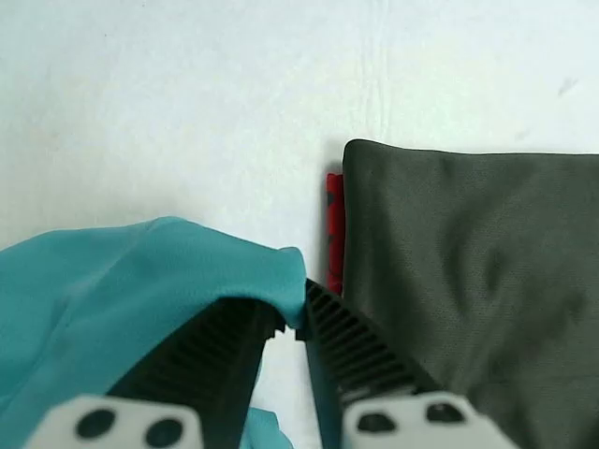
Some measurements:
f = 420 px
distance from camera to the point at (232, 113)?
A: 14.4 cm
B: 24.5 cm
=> B
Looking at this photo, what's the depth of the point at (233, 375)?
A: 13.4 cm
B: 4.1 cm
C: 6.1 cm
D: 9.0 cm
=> D
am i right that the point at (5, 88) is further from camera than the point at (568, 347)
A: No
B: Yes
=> B
